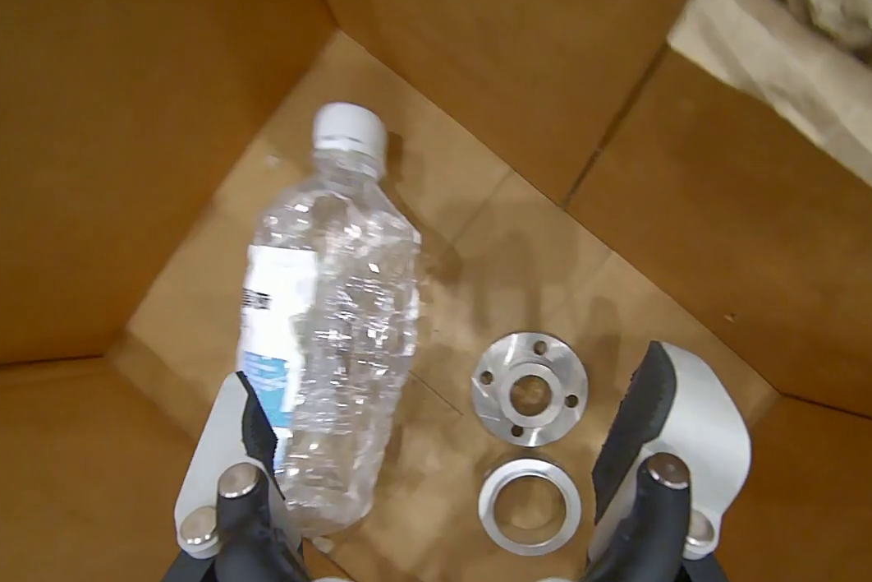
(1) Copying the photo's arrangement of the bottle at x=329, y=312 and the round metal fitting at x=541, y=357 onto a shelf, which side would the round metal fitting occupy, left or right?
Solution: right
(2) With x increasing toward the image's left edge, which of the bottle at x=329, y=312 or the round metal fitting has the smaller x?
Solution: the round metal fitting
